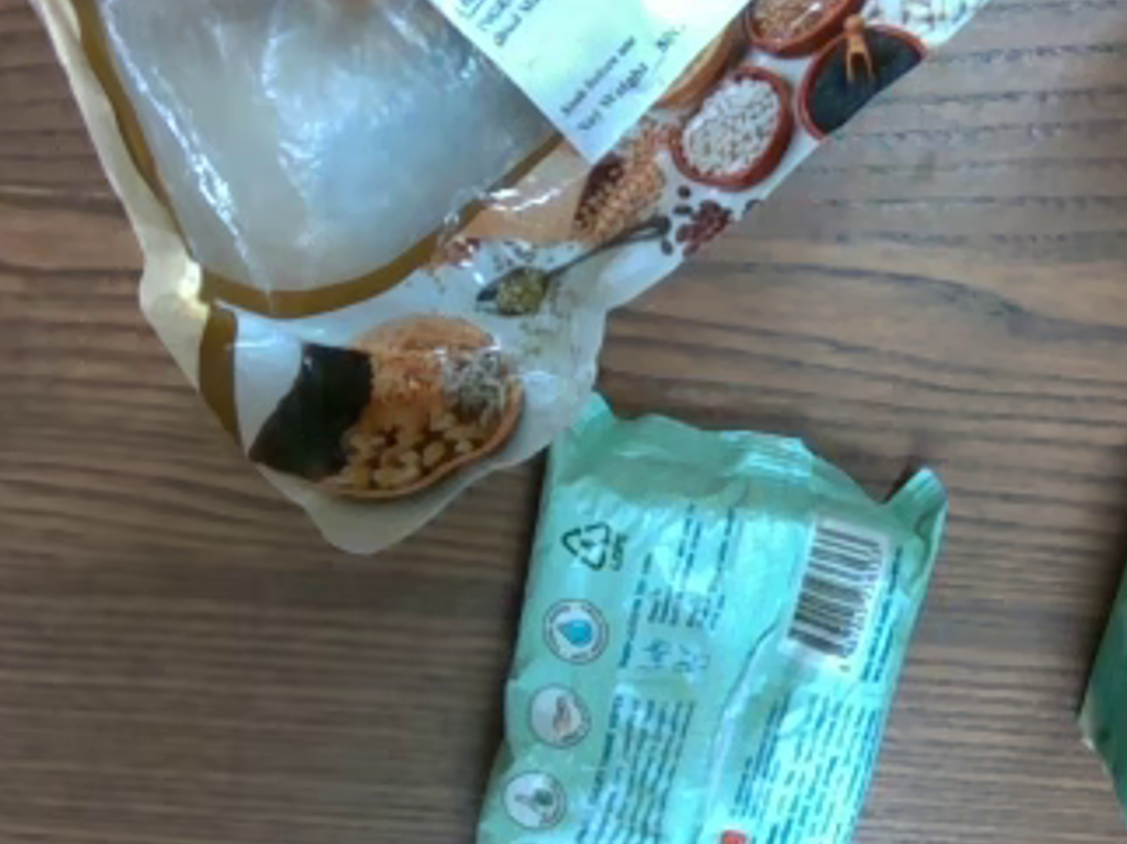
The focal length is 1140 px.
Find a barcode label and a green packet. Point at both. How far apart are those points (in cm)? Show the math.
Barcode label: at (845, 572), depth: about 21.8 cm
Green packet: at (729, 576), depth: about 21.7 cm
Offset across the image: about 2.2 cm
Depth offset = 21.8 - 21.7 = 0.1 cm
Distance = sqrt(offset across the image^2 + depth offset^2) = sqrt(2.2^2 + 0.1^2) = 2.2 cm
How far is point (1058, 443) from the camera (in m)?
0.23
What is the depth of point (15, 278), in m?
0.22
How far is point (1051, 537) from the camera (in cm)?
24.0
